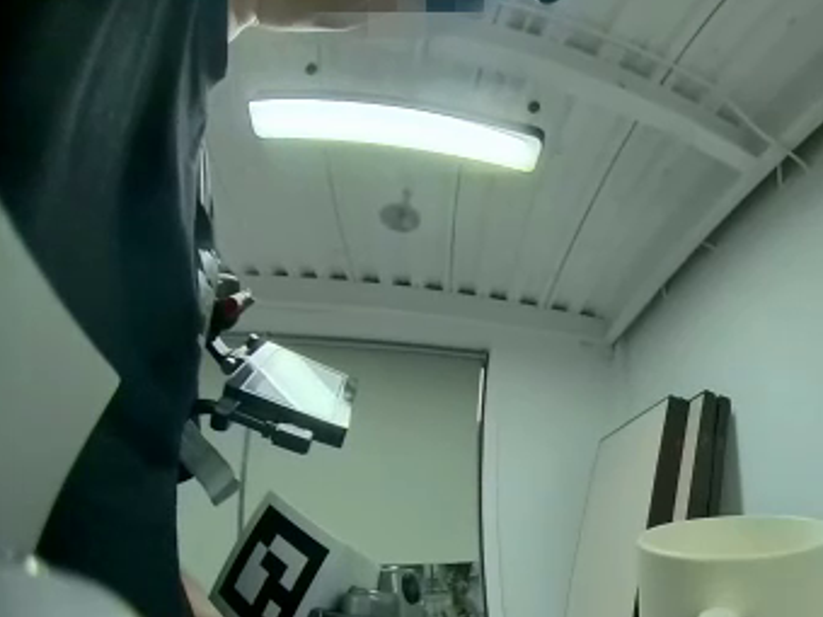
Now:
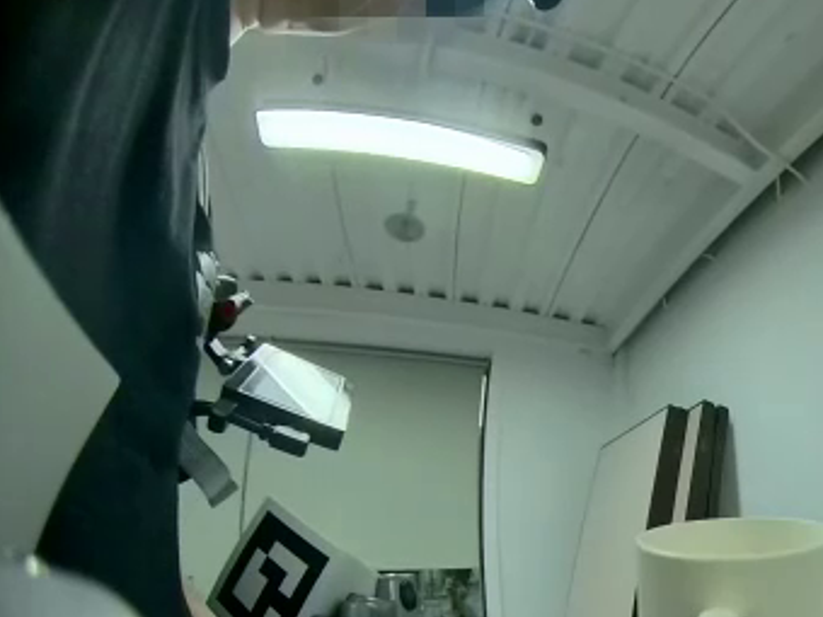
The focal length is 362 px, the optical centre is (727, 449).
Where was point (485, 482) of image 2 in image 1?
[484, 476]
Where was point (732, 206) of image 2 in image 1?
[733, 194]
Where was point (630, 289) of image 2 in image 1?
[629, 279]
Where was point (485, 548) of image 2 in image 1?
[485, 542]
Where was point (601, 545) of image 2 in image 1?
[601, 539]
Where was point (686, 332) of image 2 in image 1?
[686, 322]
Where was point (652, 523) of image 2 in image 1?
[653, 519]
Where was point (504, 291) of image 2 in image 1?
[501, 282]
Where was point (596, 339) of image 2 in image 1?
[595, 331]
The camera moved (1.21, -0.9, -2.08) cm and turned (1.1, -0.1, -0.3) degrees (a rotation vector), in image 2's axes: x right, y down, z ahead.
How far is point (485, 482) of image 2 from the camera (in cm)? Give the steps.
Match in image 1: (484, 476)
Lens distortion: too large to triangulate
Estimated depth ≈ 207.3 cm
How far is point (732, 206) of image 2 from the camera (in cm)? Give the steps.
Match in image 1: (733, 194)
Lens distortion: too large to triangulate
Estimated depth ≈ 164.1 cm
